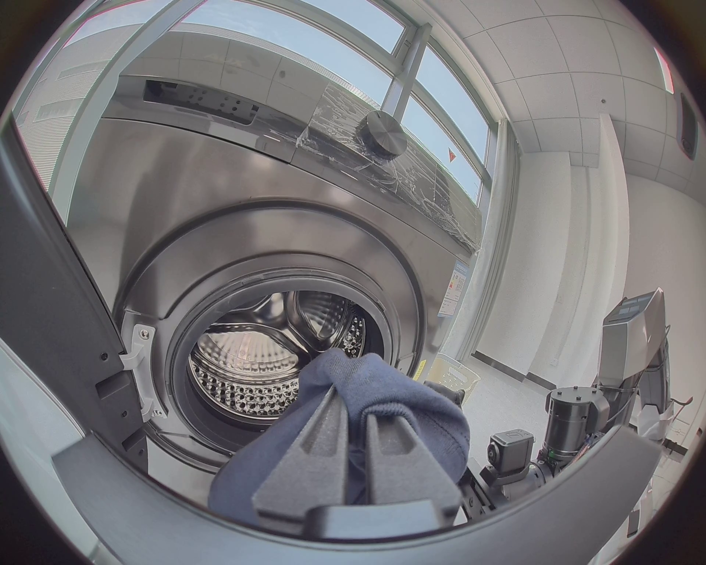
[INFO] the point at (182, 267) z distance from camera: 0.137 m
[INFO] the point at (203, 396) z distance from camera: 0.219 m
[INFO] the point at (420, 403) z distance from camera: 0.061 m
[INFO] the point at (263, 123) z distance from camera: 0.128 m
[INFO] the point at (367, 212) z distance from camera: 0.206 m
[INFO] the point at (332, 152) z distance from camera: 0.164 m
